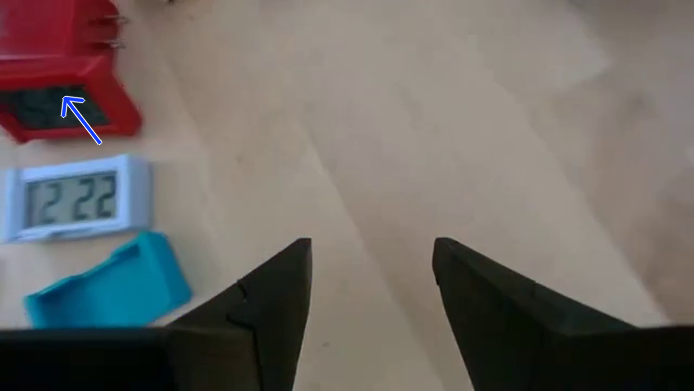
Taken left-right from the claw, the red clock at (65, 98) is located 13.9 cm to the left.
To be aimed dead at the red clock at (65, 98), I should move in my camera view up.
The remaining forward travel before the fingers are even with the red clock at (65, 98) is 6.9 cm.
